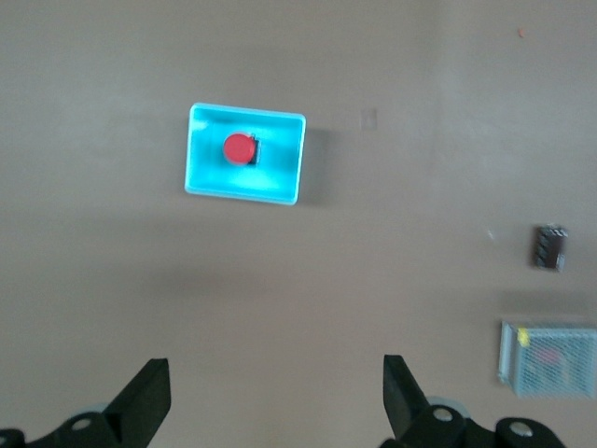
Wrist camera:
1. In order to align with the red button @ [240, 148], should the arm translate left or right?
left
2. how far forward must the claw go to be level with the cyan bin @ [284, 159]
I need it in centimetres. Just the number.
36.4
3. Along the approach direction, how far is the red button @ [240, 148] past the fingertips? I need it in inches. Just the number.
11.1
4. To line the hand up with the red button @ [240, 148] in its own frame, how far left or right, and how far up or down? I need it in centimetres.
left 6.4; up 13.3
